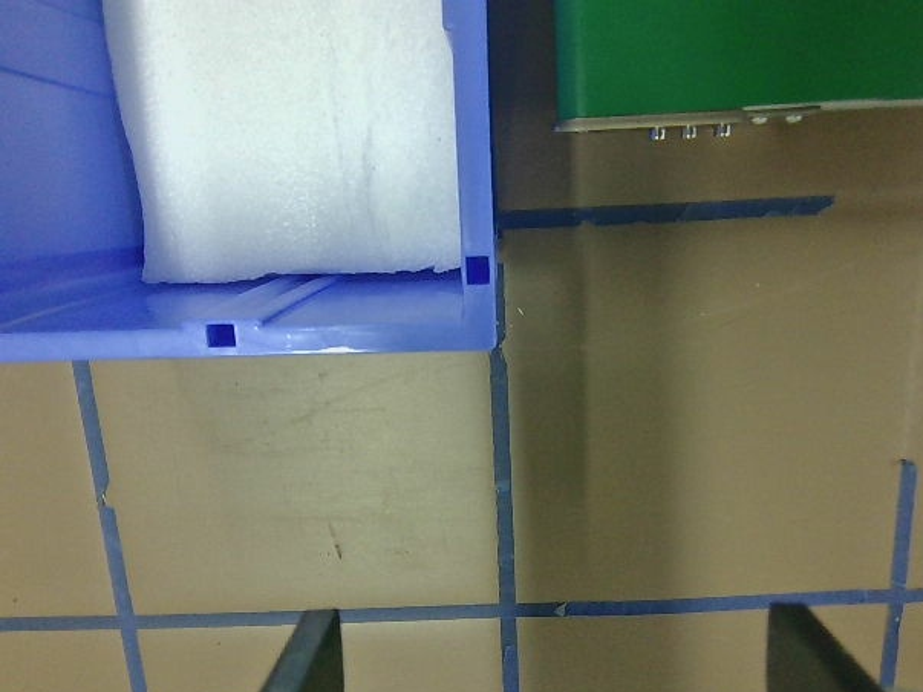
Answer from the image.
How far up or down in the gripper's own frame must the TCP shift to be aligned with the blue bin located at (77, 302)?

7.0 cm up

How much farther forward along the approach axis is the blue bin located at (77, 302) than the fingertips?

around 16.0 cm

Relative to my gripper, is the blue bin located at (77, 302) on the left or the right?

left

